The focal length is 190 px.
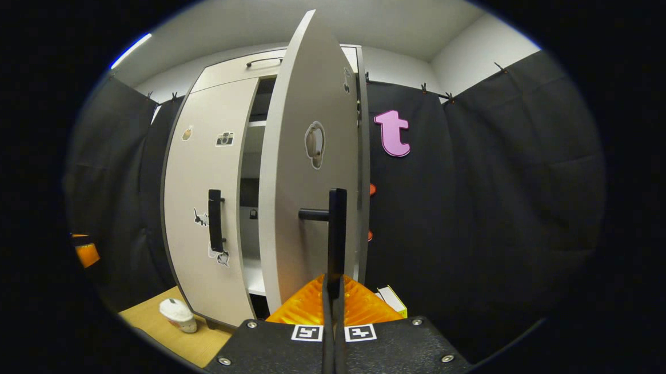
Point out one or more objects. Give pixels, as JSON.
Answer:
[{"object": "white cup", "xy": [178, 314]}]

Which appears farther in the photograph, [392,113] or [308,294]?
[392,113]

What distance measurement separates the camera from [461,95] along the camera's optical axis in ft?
1.786

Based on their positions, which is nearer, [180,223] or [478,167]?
[180,223]

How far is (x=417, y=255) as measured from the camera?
59.6cm

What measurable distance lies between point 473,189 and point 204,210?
0.792 m

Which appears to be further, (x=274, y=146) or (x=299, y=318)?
(x=274, y=146)

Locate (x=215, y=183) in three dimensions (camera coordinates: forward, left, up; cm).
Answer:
(26.6, 19.9, 0.9)

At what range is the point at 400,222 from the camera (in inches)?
23.99

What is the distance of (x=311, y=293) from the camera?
0.330 ft

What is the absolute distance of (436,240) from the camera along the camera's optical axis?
599 mm

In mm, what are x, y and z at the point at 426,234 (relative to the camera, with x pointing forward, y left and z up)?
(603, -353, -202)

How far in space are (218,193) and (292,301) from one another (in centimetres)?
21.1

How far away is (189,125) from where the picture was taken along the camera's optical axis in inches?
11.26

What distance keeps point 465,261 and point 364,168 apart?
62.9 centimetres

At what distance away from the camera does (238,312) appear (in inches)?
9.50

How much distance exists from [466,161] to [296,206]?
710mm

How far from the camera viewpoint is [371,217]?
61.4 centimetres
